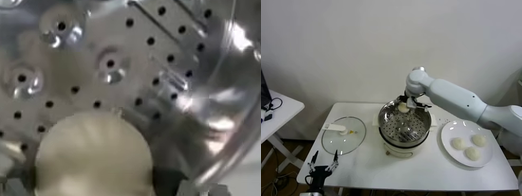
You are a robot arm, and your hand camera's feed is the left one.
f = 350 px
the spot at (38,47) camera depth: 10.1 in
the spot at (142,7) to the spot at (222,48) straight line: 3.2 in
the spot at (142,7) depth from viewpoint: 10.6 in
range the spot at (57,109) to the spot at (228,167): 5.5 in
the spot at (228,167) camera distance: 10.7 in
